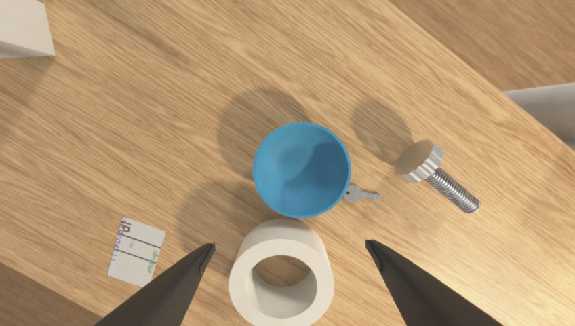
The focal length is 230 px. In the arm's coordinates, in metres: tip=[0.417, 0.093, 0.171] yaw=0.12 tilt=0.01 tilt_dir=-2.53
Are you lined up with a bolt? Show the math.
Bolt: pixel (425, 164)
Going straight down, the gripper lands at: (289, 196)
Offset right in the picture ≈ 0.130 m
Offset up in the picture ≈ 0.041 m
Picture right, in the arm's axes = (cos(yaw), sin(yaw)) = (cos(0.12), sin(0.12)) = (0.993, 0.120)
Picture up, in the arm's axes = (-sin(yaw), cos(yaw)) = (-0.120, 0.993)
Move = offset right × picture right + offset up × picture up = 0.130 × (0.993, 0.120) + 0.041 × (-0.120, 0.993) = (0.124, 0.056) m
Goal = tip + move = (0.417, 0.093) + (0.124, 0.056) = (0.541, 0.149) m
Length of the move = √(0.124² + 0.056²) = 0.136 m
Lined up (within 0.02 m)? 0.136 ≥ 0.02, so no
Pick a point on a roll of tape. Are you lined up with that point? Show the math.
Roll of tape: pixel (280, 299)
Going straight down, the gripper lands at: (289, 196)
Offset right in the picture ≈ -0.014 m
Offset up in the picture ≈ -0.125 m
Picture right, in the arm's axes = (cos(yaw), sin(yaw)) = (cos(0.12), sin(0.12)) = (0.993, 0.120)
Picture up, in the arm's axes = (-sin(yaw), cos(yaw)) = (-0.120, 0.993)
Move = offset right × picture right + offset up × picture up = -0.014 × (0.993, 0.120) + (-0.125) × (-0.120, 0.993) = (0.001, -0.126) m
Goal = tip + move = (0.417, 0.093) + (0.001, -0.126) = (0.418, -0.033) m
Length of the move = √(0.001² + (-0.126)²) = 0.126 m
Lined up (within 0.02 m)? 0.126 ≥ 0.02, so no
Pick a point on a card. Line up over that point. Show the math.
Card: pixel (135, 252)
Going straight down, the gripper lands at: (289, 196)
Offset right in the picture ≈ -0.194 m
Offset up in the picture ≈ -0.071 m
Picture right, in the arm's axes = (cos(yaw), sin(yaw)) = (cos(0.12), sin(0.12)) = (0.993, 0.120)
Picture up, in the arm's axes = (-sin(yaw), cos(yaw)) = (-0.120, 0.993)
Move = offset right × picture right + offset up × picture up = -0.194 × (0.993, 0.120) + (-0.071) × (-0.120, 0.993) = (-0.184, -0.094) m
Goal = tip + move = (0.417, 0.093) + (-0.184, -0.094) = (0.233, -0.001) m
Length of the move = √((-0.184)² + (-0.094)²) = 0.207 m
Lined up already (within 0.02 m)? 0.207 ≥ 0.02, so no
